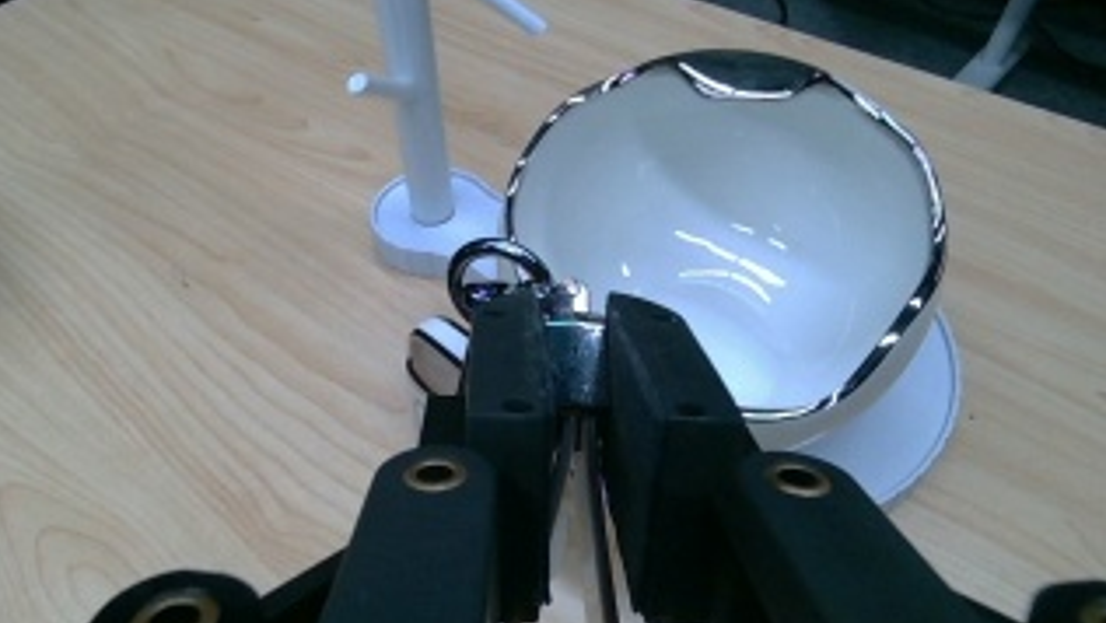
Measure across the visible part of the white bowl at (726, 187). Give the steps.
Real size ≈ 12.6 cm
Edges: (591, 88), (914, 351)
Size in the image = √((914 − 591)² + (351 − 88)²) = 417 px
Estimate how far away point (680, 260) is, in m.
0.287
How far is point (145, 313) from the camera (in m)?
0.343
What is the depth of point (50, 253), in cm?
37.2
